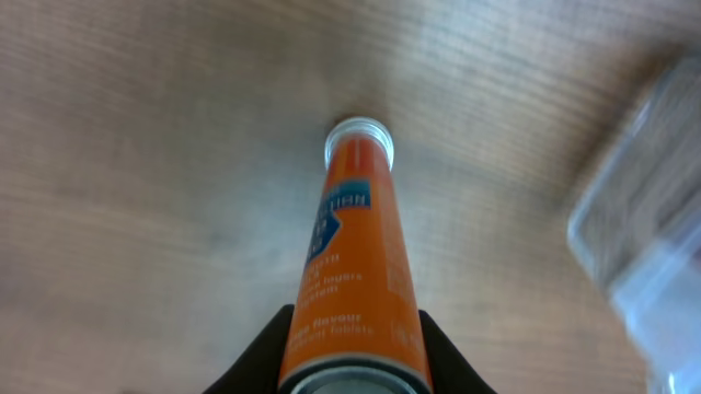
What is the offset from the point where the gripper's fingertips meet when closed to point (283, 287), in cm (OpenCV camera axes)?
(-4.4, 2.5, 13.8)

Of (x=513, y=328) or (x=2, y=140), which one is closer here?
(x=2, y=140)

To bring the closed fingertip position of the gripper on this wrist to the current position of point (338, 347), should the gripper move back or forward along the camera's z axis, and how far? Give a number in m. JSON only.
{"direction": "back", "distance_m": 0.033}

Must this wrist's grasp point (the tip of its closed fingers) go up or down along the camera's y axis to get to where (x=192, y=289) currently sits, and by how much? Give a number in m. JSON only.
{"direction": "down", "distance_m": 0.028}

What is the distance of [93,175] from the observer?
0.201m

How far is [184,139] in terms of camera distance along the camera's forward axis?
0.188 m

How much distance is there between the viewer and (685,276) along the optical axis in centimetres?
12.4

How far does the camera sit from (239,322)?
25.1 cm

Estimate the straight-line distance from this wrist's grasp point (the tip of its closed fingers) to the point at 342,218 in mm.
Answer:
29

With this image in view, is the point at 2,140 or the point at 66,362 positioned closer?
the point at 2,140

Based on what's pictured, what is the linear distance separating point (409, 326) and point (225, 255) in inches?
6.99

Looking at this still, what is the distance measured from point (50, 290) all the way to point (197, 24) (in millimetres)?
217

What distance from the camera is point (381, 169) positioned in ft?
0.463

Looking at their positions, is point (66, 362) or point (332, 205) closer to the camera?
point (332, 205)

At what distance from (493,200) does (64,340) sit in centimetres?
32.6

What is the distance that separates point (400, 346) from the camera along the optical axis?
0.065 meters

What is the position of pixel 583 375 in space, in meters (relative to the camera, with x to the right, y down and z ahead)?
(0.171, 0.132, 0.260)

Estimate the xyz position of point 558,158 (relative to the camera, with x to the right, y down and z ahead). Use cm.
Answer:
(10.7, -2.1, 18.4)

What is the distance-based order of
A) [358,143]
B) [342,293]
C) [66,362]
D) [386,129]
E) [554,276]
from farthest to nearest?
[66,362], [554,276], [386,129], [358,143], [342,293]

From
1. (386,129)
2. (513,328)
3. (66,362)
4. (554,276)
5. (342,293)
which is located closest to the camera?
(342,293)

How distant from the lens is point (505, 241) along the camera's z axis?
0.209 metres

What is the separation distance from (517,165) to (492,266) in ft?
0.219

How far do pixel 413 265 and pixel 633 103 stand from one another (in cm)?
14.0

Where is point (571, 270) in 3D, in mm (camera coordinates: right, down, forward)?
(134, 45, 217)

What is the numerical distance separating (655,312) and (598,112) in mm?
94

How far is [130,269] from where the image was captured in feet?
0.763

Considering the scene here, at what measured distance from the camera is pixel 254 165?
0.194 meters
